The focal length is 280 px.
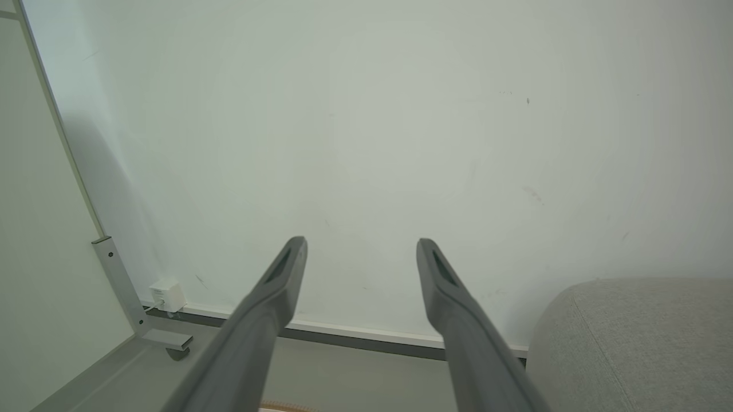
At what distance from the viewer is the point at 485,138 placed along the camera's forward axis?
50.0 cm

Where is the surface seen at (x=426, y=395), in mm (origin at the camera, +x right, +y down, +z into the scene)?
(137, 383, 626)

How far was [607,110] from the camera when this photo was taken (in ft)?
1.421

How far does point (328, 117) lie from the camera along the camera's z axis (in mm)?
567

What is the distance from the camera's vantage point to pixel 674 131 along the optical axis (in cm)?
41.5

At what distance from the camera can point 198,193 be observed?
73.9 cm

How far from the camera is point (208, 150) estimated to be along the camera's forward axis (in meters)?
0.682

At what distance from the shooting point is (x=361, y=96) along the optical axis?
0.534 m

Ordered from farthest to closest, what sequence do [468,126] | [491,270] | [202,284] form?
[202,284]
[491,270]
[468,126]

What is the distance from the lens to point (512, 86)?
0.459 meters

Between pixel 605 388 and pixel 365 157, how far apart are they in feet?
1.632

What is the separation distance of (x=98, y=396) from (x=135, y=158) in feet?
2.127

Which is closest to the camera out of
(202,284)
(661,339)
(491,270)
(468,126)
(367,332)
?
(661,339)

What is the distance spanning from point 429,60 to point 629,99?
31.9cm

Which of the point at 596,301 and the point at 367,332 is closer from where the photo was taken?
the point at 596,301

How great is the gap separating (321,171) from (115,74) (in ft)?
1.945

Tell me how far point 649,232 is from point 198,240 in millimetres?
1040

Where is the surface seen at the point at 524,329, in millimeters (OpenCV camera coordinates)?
(354, 232, 620)

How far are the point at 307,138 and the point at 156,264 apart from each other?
71.3 cm

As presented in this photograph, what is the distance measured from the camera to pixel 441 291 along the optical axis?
85 mm

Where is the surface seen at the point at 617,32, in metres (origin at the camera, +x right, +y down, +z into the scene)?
(0.372, -0.286, 0.393)

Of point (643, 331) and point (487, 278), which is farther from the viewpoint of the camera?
point (487, 278)

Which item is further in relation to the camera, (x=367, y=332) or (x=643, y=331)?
(x=367, y=332)
